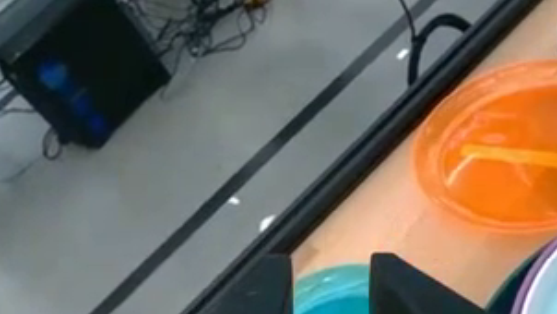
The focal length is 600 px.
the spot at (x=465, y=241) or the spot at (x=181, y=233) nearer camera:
the spot at (x=465, y=241)
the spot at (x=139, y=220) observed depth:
6.9ft
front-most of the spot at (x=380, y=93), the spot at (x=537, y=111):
the spot at (x=537, y=111)
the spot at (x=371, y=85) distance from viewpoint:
6.7ft
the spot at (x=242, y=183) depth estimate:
6.5ft
